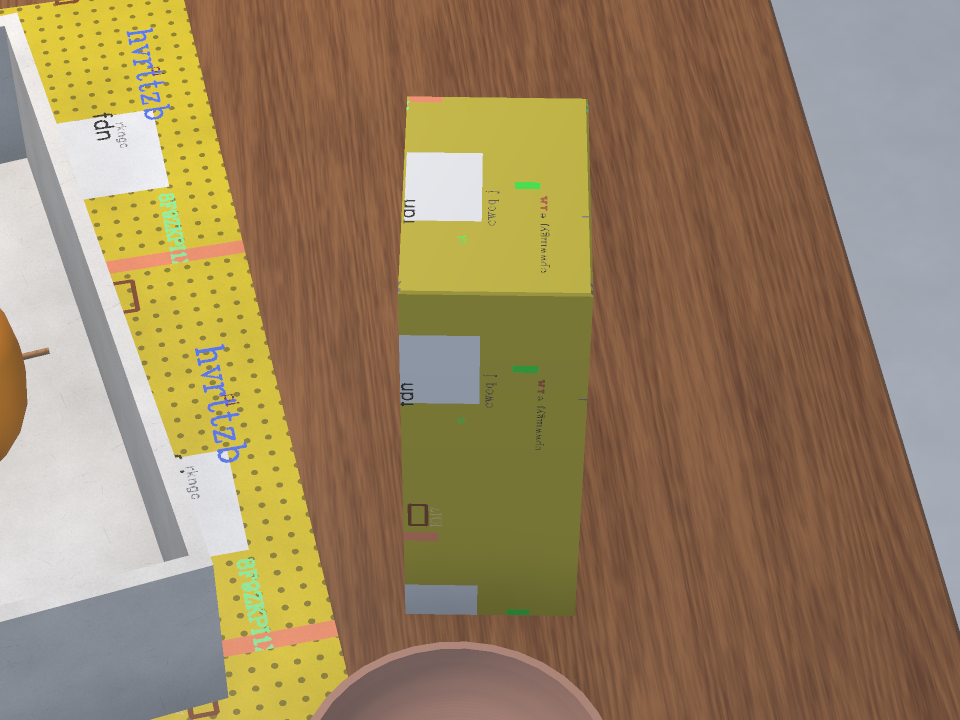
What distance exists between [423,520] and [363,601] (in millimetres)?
59

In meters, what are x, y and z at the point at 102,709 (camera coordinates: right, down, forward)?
(-0.129, 0.120, 0.853)

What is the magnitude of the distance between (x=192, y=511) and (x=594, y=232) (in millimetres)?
267

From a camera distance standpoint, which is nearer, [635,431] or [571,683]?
[571,683]

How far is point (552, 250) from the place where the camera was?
2.592ft

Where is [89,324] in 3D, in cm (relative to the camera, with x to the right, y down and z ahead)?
(-15.1, -1.4, 96.5)

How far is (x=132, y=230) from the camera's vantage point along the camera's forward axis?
1032 mm

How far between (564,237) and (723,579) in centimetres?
17.8

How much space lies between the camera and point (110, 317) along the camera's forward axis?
0.894m

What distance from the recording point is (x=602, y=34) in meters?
1.121

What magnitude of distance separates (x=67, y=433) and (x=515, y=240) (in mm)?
241

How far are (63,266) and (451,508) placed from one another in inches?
9.53

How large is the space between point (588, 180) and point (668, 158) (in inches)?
10.16

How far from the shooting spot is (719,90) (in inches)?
43.12

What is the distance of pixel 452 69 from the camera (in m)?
1.103

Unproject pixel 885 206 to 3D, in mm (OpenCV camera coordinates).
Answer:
(332, -126, 2041)

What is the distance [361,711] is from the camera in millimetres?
852

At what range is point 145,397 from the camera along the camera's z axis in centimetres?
86.8

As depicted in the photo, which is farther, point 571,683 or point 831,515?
point 831,515

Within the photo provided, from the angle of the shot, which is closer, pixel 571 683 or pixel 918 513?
pixel 571 683

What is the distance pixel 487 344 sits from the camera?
0.794m
